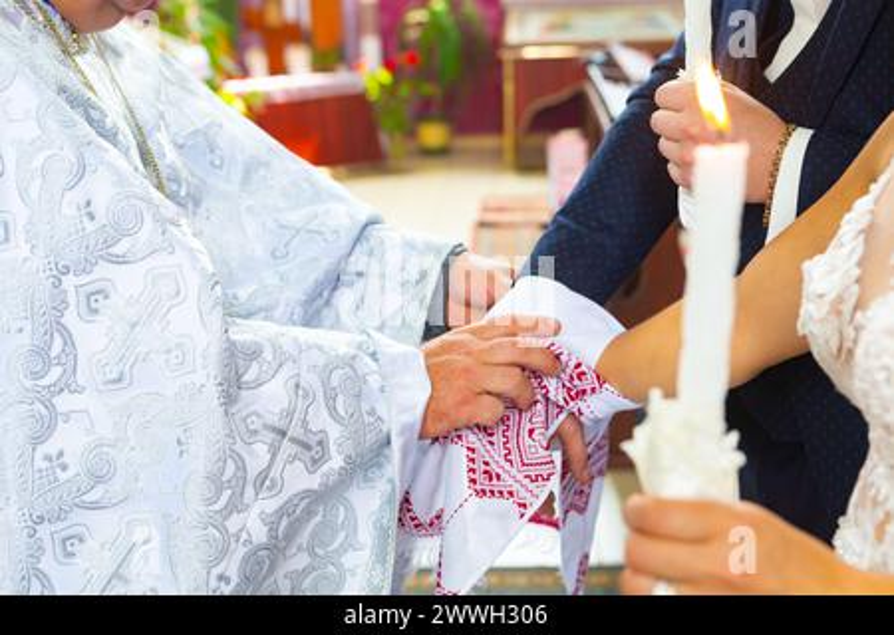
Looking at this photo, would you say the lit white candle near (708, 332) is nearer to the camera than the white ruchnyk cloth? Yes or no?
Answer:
yes
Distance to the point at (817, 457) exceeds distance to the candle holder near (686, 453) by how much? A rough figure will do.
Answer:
1.1 m
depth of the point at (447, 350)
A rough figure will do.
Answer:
2.5 m
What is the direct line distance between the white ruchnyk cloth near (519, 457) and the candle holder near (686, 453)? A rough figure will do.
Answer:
1.0 m
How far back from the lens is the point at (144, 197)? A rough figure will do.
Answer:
2.3 m
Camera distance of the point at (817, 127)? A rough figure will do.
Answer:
2.5 m
